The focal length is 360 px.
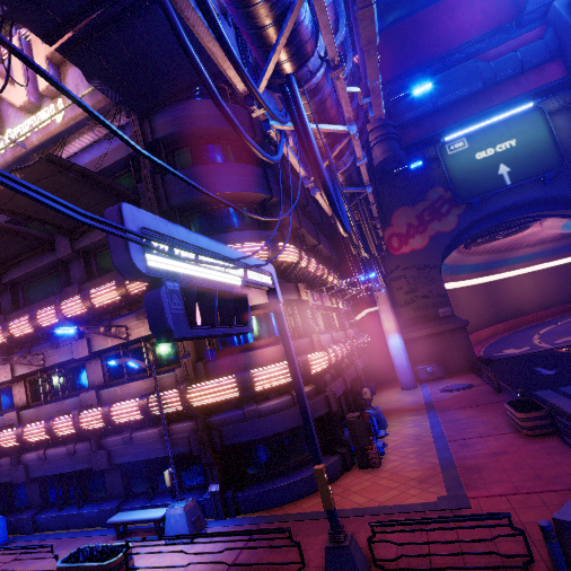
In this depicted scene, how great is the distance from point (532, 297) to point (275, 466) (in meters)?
61.3

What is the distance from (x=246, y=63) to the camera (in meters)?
9.24

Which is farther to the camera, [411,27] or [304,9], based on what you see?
[411,27]

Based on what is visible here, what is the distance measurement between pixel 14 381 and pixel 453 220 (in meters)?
32.6

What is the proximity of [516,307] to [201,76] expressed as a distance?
214 feet

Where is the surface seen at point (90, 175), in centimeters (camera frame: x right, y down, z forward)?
(-691, -386, 1233)

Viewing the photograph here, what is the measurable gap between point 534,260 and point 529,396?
167ft

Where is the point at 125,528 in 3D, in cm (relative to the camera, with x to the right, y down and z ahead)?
(-595, 904, 1264)

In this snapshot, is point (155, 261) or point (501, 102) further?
point (501, 102)

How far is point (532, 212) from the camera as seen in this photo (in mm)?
32217

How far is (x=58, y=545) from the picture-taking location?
13.0m

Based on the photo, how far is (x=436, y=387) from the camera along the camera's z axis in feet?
86.0

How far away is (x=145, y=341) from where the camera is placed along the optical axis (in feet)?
47.5

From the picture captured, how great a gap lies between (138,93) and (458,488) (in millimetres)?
17086

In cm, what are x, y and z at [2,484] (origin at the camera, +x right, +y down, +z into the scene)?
(-1405, 990, 1646)

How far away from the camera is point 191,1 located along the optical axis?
577 centimetres

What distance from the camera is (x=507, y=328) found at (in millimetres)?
55276

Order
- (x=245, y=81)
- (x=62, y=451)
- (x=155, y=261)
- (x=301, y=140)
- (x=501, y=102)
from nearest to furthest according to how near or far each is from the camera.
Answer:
(x=155, y=261)
(x=245, y=81)
(x=301, y=140)
(x=62, y=451)
(x=501, y=102)

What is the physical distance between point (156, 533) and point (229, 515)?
2.77 meters

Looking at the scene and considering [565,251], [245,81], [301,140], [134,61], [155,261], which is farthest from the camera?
[565,251]

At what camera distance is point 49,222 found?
14393mm

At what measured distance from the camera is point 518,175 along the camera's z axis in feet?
98.0

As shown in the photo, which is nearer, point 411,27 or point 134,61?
point 134,61
